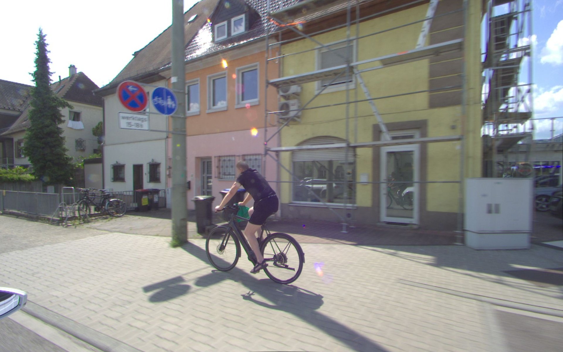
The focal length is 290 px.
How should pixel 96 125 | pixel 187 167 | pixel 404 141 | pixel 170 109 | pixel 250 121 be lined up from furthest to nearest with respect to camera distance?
1. pixel 96 125
2. pixel 250 121
3. pixel 404 141
4. pixel 187 167
5. pixel 170 109

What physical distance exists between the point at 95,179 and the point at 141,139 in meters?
5.73

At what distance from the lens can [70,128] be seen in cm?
2476

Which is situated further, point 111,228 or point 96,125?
point 96,125

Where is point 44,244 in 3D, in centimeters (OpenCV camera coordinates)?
(-567, 144, 687)

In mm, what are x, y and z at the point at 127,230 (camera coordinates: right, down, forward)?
(-4433, 1344, 8287)

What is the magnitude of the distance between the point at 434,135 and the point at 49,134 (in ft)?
66.1

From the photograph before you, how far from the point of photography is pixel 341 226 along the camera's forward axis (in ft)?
27.3

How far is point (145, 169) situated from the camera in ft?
47.5

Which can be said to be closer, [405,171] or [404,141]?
[404,141]

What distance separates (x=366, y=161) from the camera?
8.60 metres

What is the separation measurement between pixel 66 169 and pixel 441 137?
67.0ft

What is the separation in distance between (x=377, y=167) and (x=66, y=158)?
18777 millimetres

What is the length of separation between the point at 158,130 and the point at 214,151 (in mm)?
4015

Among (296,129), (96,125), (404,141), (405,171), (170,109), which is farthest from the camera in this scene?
(96,125)

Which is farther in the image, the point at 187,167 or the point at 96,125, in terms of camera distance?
the point at 96,125

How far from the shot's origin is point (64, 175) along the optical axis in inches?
696

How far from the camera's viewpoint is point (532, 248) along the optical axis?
597cm

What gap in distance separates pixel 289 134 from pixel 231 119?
2.87 meters

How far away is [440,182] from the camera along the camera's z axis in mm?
6424

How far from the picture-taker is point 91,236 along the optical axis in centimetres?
748

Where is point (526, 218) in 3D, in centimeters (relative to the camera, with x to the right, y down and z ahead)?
(496, 72, 585)

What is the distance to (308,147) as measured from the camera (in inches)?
322
